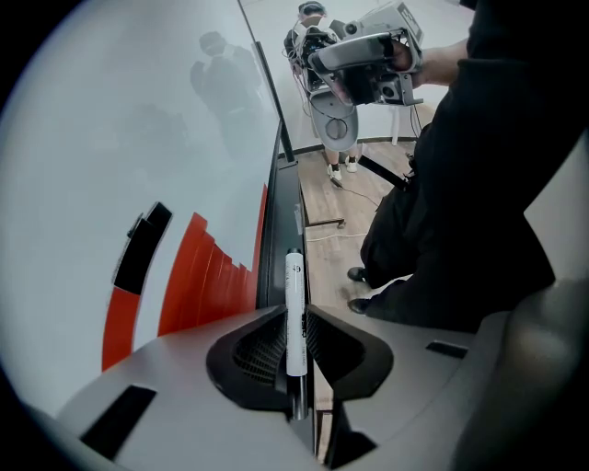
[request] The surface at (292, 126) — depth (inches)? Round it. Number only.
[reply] 53
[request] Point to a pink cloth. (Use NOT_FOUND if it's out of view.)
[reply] NOT_FOUND
